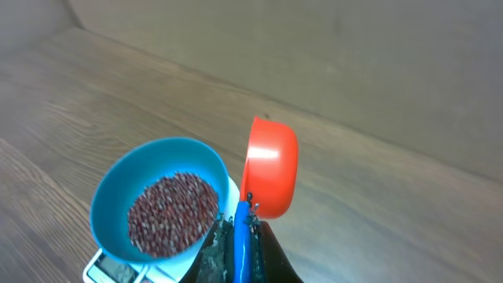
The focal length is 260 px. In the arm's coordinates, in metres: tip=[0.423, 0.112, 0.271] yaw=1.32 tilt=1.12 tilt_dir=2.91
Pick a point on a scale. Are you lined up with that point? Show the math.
Scale: pixel (105, 270)
Spot straight below the gripper: (249, 233)
Offset right in the picture ~ -0.202 m
Offset up in the picture ~ 0.047 m, after correcting for the viewing angle (in raw pixels, the point is below the landing spot)
Picture right, in the arm's axes = (cos(yaw), sin(yaw)) = (cos(1.32), sin(1.32)) = (0.248, 0.969)
Picture up, in the arm's axes = (-sin(yaw), cos(yaw)) = (-0.969, 0.248)
Move = offset right * picture right + offset up * picture up = -0.202 * (0.248, 0.969) + 0.047 * (-0.969, 0.248) = (-0.096, -0.184) m
New position = tip + move = (0.423, 0.112) + (-0.096, -0.184) = (0.327, -0.072) m
Distance to move = sqrt((-0.096)**2 + (-0.184)**2) = 0.208 m
Lined up (within 0.02 m)? 0.208 >= 0.02, so no
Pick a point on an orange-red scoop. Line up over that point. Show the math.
Orange-red scoop: pixel (269, 174)
Spot straight below the gripper: (249, 233)
Offset right in the picture ~ 0.011 m
Offset up in the picture ~ 0.043 m
Picture right, in the arm's axes = (cos(yaw), sin(yaw)) = (cos(1.32), sin(1.32)) = (0.248, 0.969)
Picture up, in the arm's axes = (-sin(yaw), cos(yaw)) = (-0.969, 0.248)
Move = offset right * picture right + offset up * picture up = 0.011 * (0.248, 0.969) + 0.043 * (-0.969, 0.248) = (-0.039, 0.021) m
New position = tip + move = (0.423, 0.112) + (-0.039, 0.021) = (0.384, 0.133) m
Distance to move = sqrt((-0.039)**2 + 0.021**2) = 0.044 m
Already lined up (within 0.02 m)? 0.044 >= 0.02, so no
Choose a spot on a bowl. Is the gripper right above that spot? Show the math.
Bowl: pixel (170, 156)
Spot straight below the gripper: (249, 233)
Offset right in the picture ~ -0.126 m
Offset up in the picture ~ 0.191 m
Picture right, in the arm's axes = (cos(yaw), sin(yaw)) = (cos(1.32), sin(1.32)) = (0.248, 0.969)
Picture up, in the arm's axes = (-sin(yaw), cos(yaw)) = (-0.969, 0.248)
Move = offset right * picture right + offset up * picture up = -0.126 * (0.248, 0.969) + 0.191 * (-0.969, 0.248) = (-0.216, -0.075) m
New position = tip + move = (0.423, 0.112) + (-0.216, -0.075) = (0.207, 0.037) m
Distance to move = sqrt((-0.216)**2 + (-0.075)**2) = 0.229 m
Lined up (within 0.02 m)? 0.229 >= 0.02, so no
